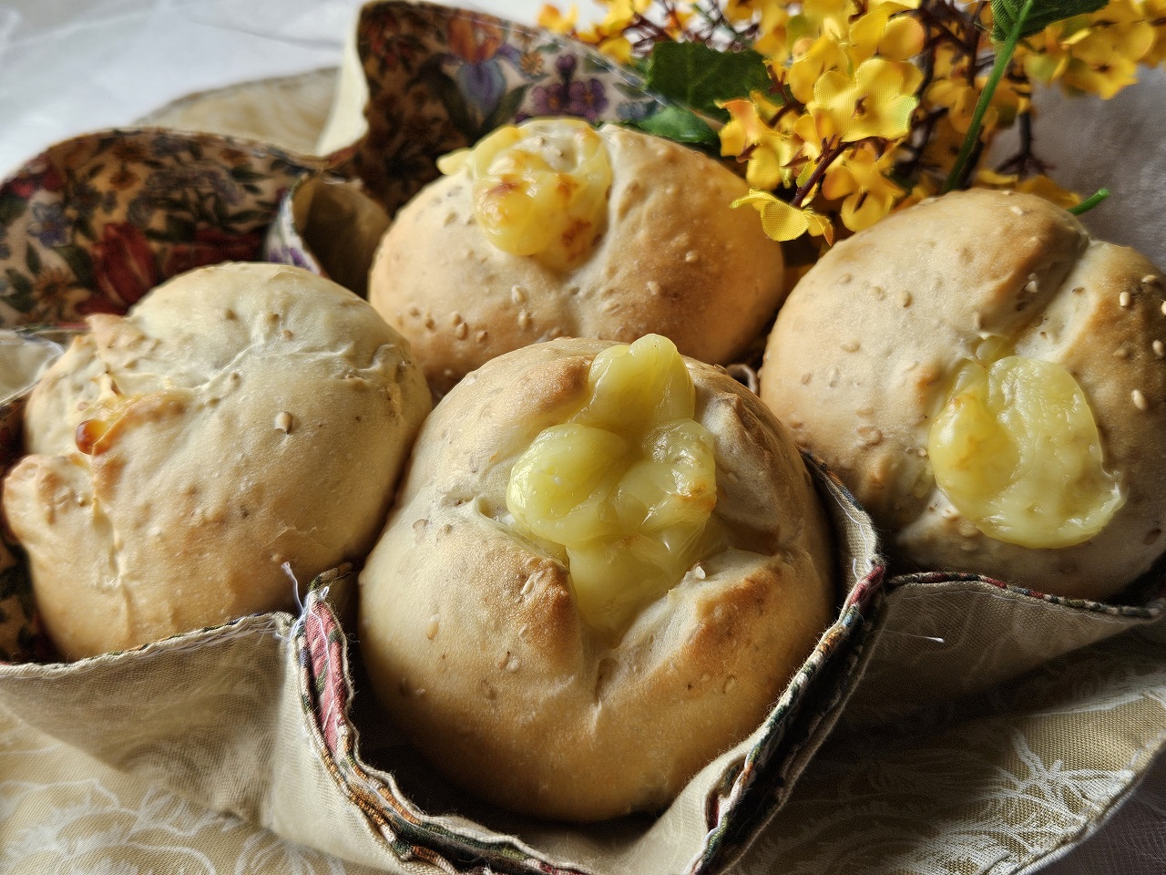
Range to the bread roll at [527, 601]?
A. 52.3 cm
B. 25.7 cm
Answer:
B.
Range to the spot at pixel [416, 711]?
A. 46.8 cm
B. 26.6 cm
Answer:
B.
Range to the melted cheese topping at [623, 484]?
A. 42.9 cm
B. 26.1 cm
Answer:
B.
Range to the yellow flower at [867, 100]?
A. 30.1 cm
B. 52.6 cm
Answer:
A.
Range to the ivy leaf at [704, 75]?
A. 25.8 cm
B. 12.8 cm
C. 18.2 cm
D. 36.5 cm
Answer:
D.
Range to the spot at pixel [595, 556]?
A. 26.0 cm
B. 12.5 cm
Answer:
A.
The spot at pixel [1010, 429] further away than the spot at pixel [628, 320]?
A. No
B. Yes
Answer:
A.
